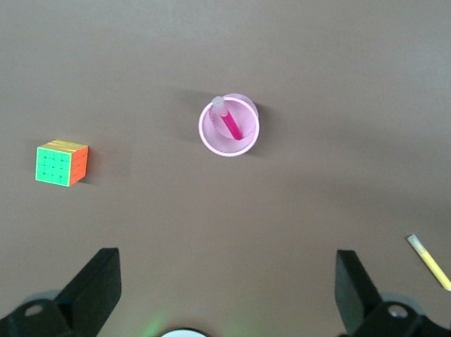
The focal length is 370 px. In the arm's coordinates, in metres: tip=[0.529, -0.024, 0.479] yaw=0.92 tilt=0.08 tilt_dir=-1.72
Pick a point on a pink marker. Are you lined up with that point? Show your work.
Pink marker: pixel (217, 102)
Spot straight below the gripper: (265, 134)
Offset right in the picture ≈ -0.064 m
Offset up in the picture ≈ 0.062 m
Picture right, in the arm's axes = (cos(yaw), sin(yaw)) = (cos(0.92), sin(0.92)) = (0.606, 0.796)
Picture up, in the arm's axes = (-sin(yaw), cos(yaw)) = (-0.796, 0.606)
Move = offset right · picture right + offset up · picture up = -0.064 · (0.606, 0.796) + 0.062 · (-0.796, 0.606) = (-0.088, -0.013) m
Goal = tip + move = (0.529, -0.024) + (-0.088, -0.013) = (0.441, -0.037) m
Distance to move = √((-0.088)² + (-0.013)²) = 0.089 m
Lined up (within 0.02 m)? 0.089 ≥ 0.02, so no
